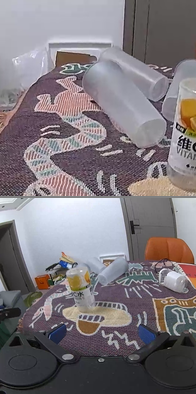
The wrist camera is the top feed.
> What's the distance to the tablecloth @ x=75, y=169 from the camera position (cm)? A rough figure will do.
35
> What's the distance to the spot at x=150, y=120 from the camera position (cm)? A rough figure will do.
38
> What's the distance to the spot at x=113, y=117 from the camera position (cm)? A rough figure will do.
45
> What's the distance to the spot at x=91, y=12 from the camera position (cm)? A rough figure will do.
188
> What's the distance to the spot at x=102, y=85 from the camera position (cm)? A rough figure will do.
48
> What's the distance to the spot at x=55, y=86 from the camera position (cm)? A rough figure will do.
62
